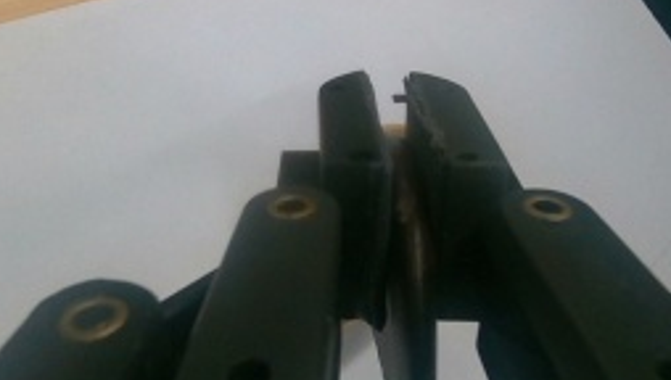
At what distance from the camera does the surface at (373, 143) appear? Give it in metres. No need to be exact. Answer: 0.09 metres
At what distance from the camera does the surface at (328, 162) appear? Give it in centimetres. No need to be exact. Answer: 9 centimetres
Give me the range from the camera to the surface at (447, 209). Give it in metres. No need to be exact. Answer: 0.09 metres
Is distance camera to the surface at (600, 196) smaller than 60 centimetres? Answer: yes
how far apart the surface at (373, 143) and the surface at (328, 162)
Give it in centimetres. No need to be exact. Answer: 1 centimetre
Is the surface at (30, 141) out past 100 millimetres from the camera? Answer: yes
